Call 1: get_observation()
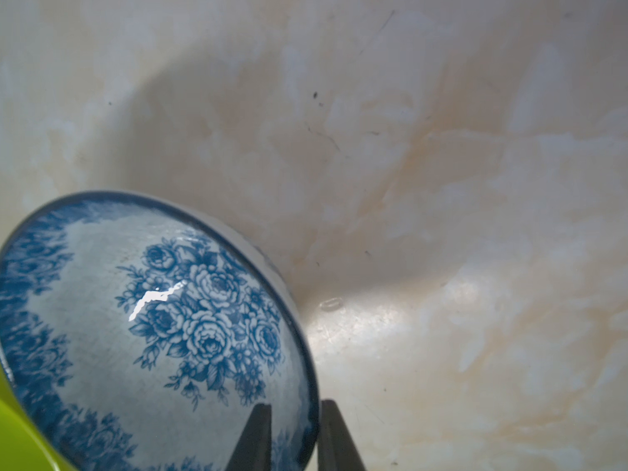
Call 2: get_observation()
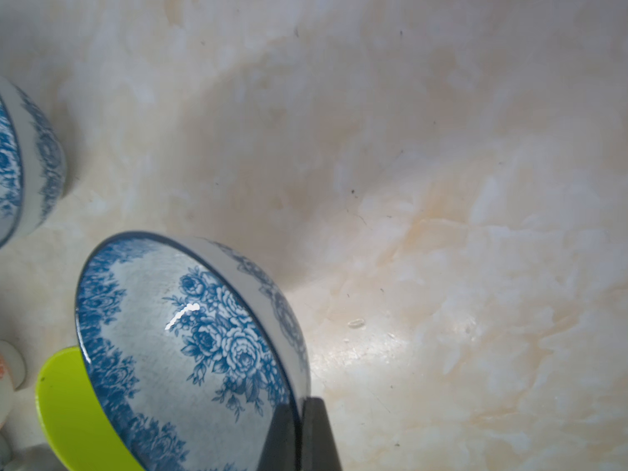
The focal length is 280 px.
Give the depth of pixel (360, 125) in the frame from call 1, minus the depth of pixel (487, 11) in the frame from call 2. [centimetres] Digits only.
-4.3
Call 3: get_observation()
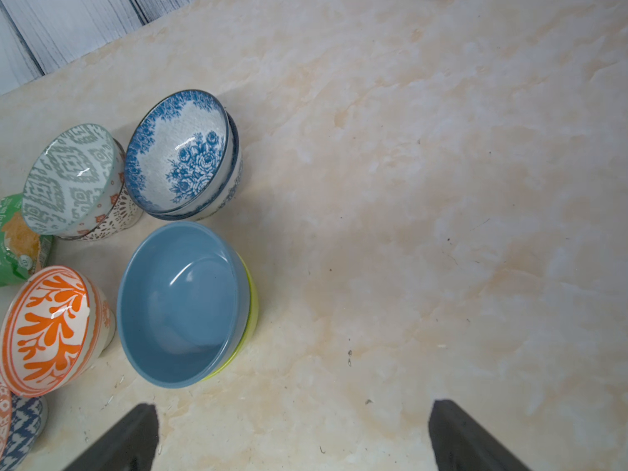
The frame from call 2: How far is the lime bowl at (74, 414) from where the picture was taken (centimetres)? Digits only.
19.5
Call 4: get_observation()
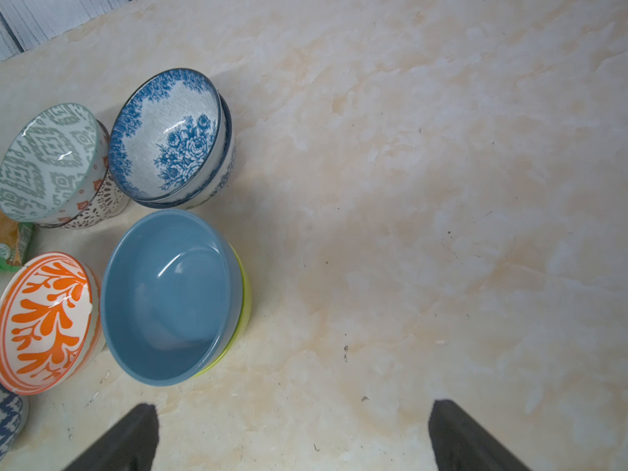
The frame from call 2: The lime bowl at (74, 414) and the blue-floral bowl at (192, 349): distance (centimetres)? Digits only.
14.6
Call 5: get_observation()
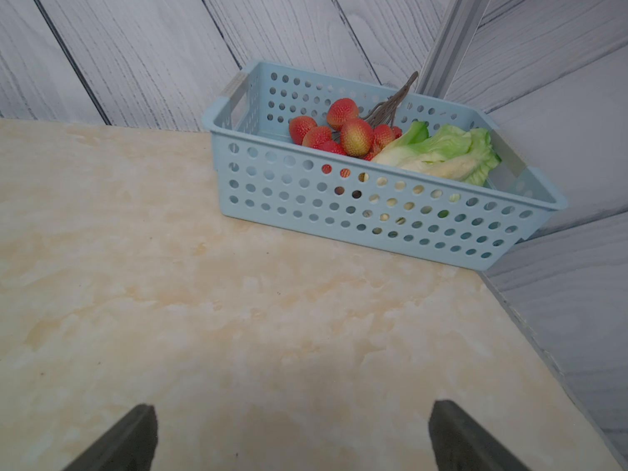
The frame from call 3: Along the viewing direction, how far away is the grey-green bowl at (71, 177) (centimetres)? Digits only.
29.5
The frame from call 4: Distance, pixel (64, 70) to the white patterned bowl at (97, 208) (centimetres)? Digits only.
28.1
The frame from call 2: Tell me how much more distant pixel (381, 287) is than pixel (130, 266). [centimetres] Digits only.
6.6
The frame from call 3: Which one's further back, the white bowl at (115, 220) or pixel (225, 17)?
pixel (225, 17)
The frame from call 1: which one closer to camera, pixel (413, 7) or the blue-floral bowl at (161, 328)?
pixel (413, 7)
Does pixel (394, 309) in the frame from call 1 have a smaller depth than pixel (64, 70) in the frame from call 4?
yes
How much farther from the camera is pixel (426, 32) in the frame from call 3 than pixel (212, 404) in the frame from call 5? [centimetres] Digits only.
14.7
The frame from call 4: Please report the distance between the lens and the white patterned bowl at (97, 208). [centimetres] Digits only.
25.6
